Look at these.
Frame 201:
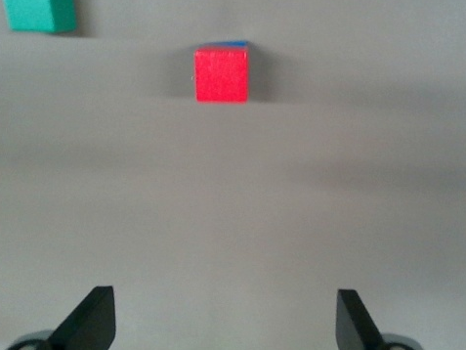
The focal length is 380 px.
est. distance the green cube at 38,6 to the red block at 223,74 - 0.205 m.
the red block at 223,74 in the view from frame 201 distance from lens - 0.364 m.
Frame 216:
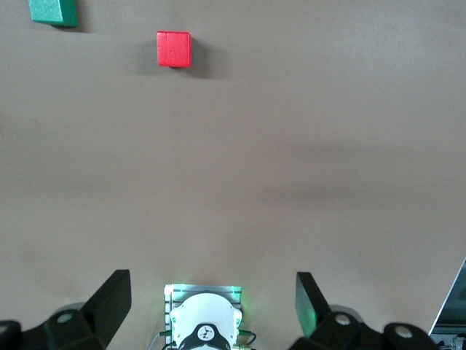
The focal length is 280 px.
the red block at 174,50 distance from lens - 0.460 m.
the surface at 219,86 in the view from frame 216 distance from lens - 0.545 m.
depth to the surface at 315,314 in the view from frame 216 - 0.114 m.
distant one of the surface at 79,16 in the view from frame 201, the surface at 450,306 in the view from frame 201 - The surface at 450,306 in the view from frame 201.
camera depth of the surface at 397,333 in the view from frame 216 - 0.096 m.
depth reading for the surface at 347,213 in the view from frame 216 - 0.664 m.
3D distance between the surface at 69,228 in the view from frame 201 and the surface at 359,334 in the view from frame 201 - 0.521 m.
